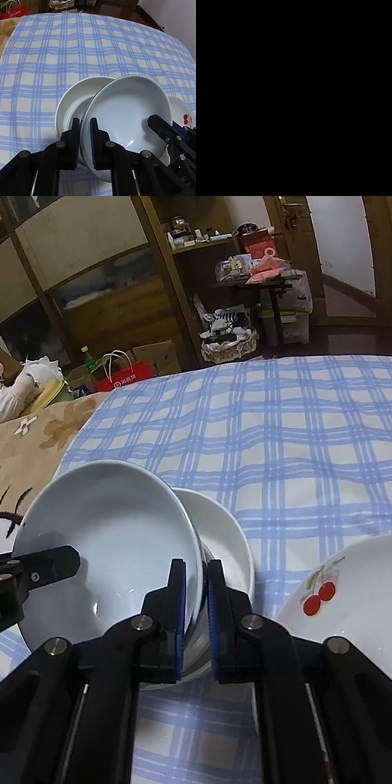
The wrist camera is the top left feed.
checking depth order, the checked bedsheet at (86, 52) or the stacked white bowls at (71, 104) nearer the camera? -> The stacked white bowls
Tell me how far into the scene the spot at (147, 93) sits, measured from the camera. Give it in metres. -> 0.134 metres
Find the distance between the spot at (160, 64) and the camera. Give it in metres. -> 0.337 metres
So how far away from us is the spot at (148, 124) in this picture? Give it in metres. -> 0.138 metres
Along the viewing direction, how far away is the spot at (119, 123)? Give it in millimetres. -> 150 millimetres
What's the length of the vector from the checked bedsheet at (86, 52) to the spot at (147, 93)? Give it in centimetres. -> 20.5 centimetres
